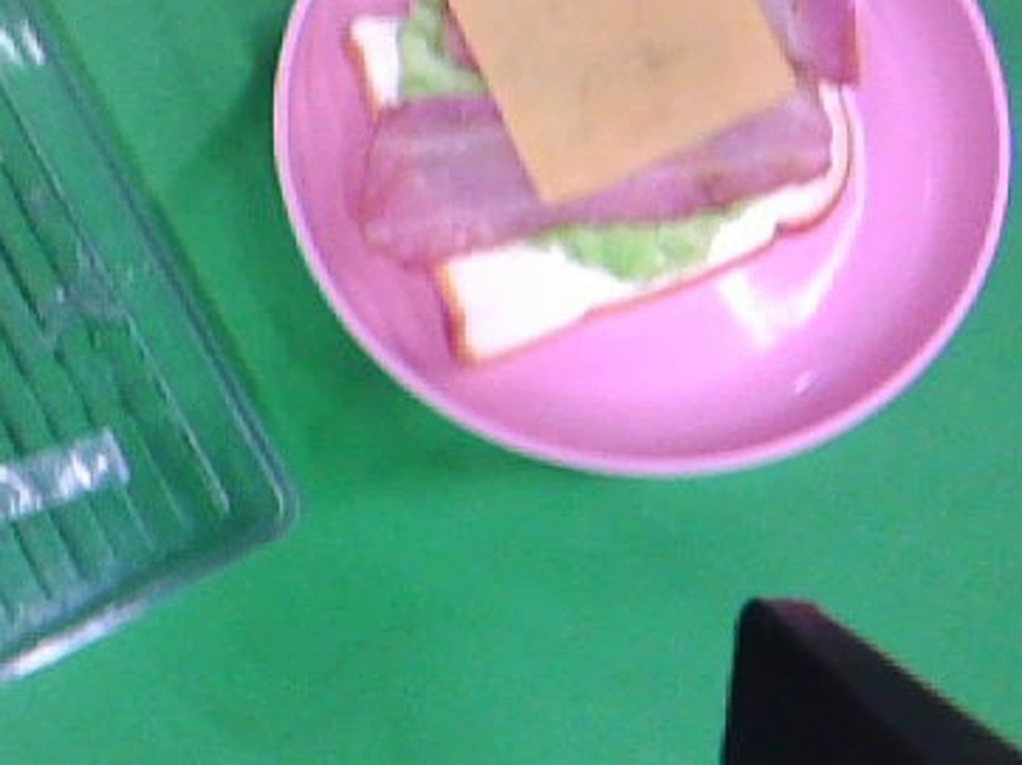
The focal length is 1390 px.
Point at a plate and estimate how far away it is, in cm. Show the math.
Location: (752, 362)
Opposite edges: (275, 129), (1009, 129)
Size in pixels = 1009 - 275 = 734 px
True size ≈ 21.0 cm
Distance from the camera = focal length × true size / size in pixels = 1390 × 21.0 / 734 = 39.8 cm
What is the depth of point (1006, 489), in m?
0.41
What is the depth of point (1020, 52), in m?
0.44
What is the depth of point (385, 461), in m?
0.40
